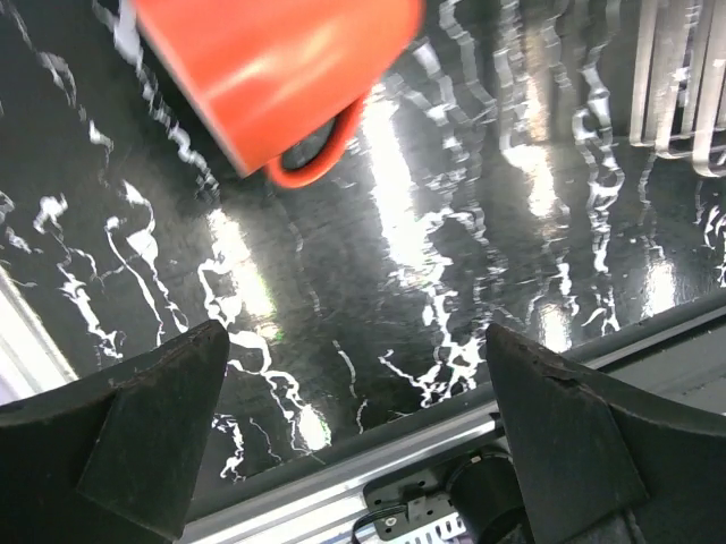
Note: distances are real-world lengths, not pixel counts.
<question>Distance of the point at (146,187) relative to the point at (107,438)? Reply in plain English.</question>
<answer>The distance from the point at (107,438) to the point at (146,187) is 7.7 inches.</answer>
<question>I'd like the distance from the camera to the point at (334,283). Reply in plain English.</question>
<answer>Relative to the camera, the point at (334,283) sits at a depth of 11.6 inches.</answer>
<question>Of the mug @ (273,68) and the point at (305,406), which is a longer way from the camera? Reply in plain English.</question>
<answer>Between the mug @ (273,68) and the point at (305,406), the greater distance from the camera belongs to the point at (305,406).</answer>
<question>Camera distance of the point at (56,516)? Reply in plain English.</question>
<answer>From the look of it, the point at (56,516) is 2.7 inches from the camera.</answer>
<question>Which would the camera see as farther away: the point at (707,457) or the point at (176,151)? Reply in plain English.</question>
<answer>Comparing how far the point at (707,457) and the point at (176,151) are from the camera, the farther is the point at (176,151).</answer>
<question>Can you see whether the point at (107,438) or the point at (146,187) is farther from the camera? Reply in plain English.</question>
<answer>Between the point at (107,438) and the point at (146,187), the object deeper in the scene is the point at (146,187).</answer>
